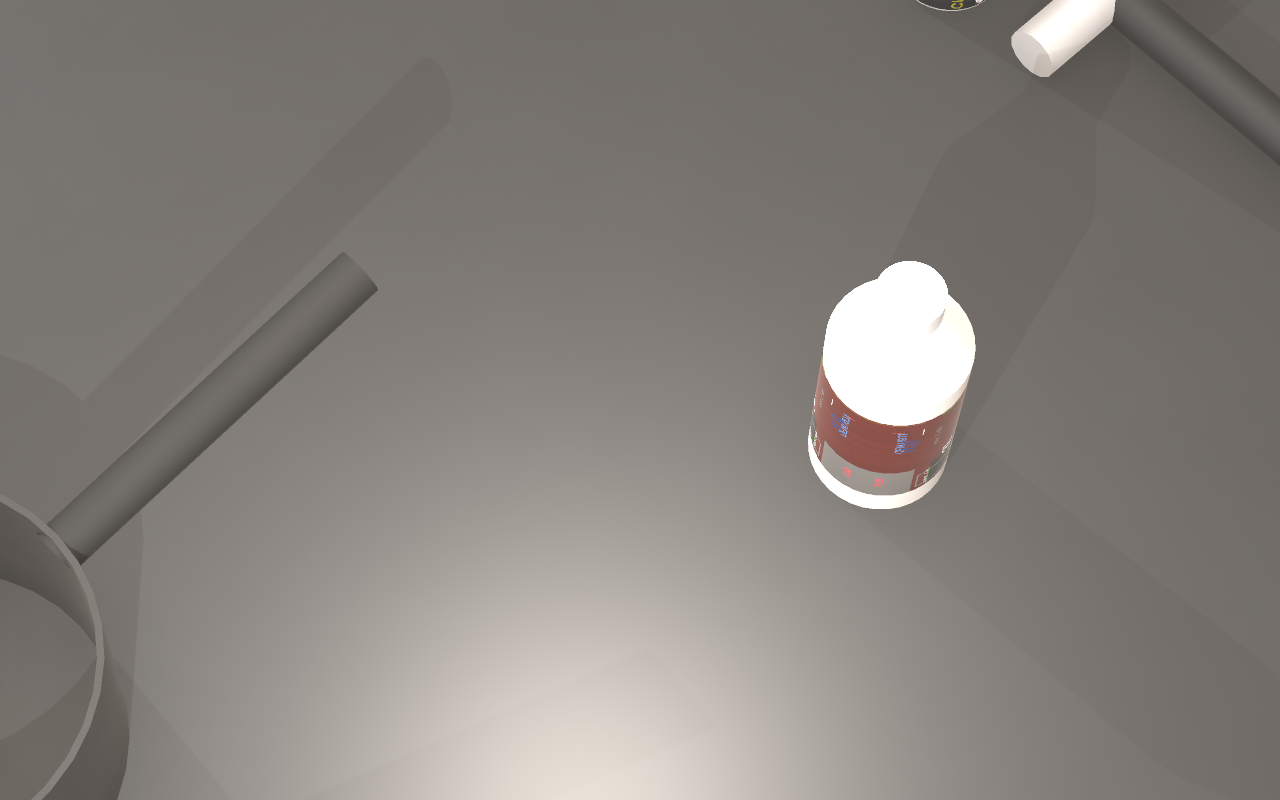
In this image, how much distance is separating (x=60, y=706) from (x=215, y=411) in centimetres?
15.6

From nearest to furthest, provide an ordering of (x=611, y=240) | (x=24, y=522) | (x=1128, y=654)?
(x=24, y=522) → (x=1128, y=654) → (x=611, y=240)

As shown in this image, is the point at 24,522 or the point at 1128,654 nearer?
the point at 24,522

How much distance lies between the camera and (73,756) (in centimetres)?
117.3

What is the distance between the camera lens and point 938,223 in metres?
1.40

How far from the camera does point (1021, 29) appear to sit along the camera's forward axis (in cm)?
142.0

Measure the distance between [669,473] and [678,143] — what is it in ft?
0.57

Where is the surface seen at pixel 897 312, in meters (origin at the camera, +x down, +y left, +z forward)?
(-0.036, -0.105, 1.210)

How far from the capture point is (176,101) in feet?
4.65

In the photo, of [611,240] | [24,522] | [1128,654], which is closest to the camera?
[24,522]

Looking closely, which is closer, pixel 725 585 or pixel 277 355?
pixel 277 355

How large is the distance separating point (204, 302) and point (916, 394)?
346 millimetres

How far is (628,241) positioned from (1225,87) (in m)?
0.29

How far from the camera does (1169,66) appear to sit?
4.662 ft

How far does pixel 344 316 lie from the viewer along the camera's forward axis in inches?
48.89

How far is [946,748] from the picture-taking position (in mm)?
1283

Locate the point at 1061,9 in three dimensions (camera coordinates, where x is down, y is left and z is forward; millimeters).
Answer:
(-187, -201, 1420)

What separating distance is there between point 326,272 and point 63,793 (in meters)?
0.24

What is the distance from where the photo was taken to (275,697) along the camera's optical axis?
128.6 cm

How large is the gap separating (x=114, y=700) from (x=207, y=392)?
13.3cm

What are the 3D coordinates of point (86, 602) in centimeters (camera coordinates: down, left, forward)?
(8.3, 22.8, 122.4)

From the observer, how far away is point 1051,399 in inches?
53.46
